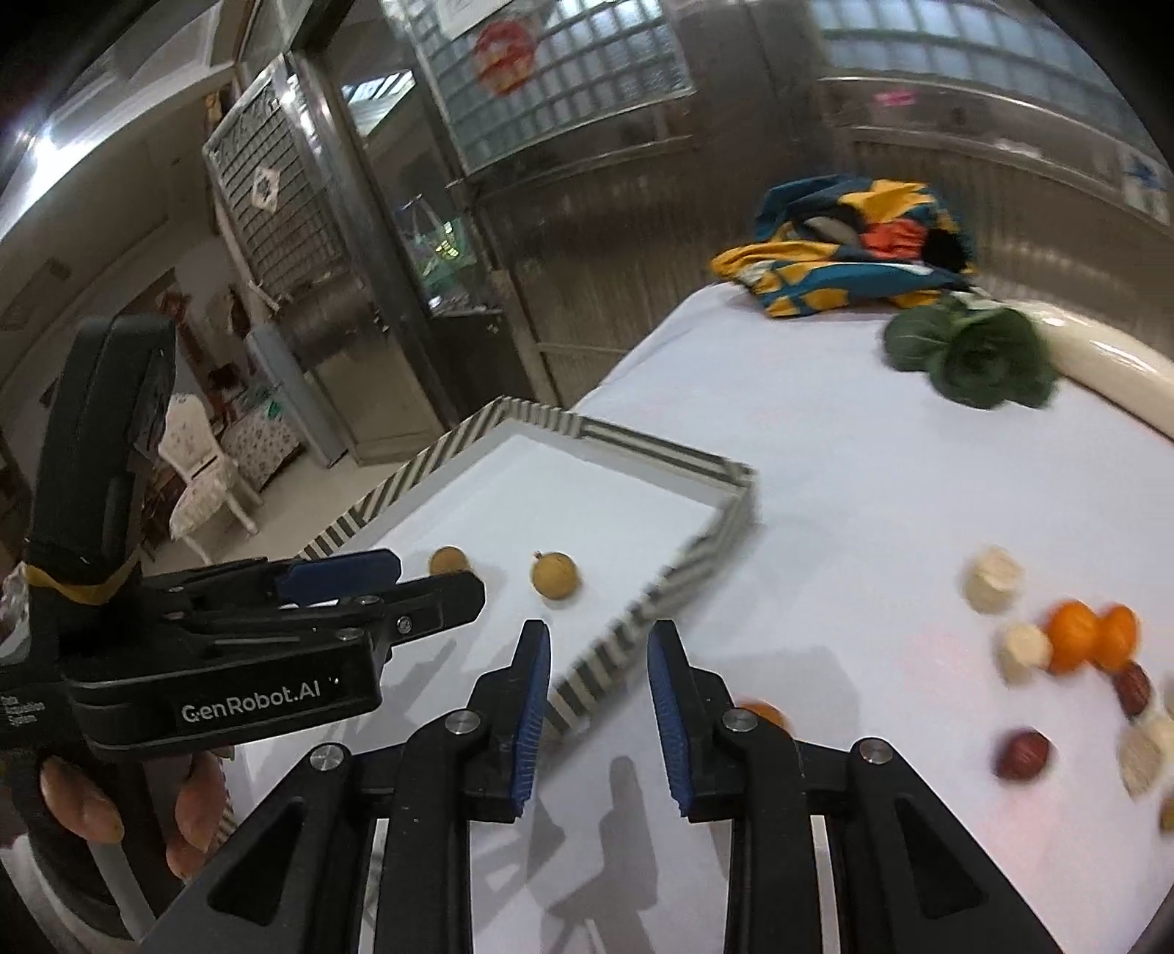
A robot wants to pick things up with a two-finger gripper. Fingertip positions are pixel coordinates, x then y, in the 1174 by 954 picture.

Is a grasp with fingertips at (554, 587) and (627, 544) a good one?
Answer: No

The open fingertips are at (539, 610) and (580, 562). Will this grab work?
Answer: Yes

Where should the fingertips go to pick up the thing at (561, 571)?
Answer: [[521, 605], [598, 565]]

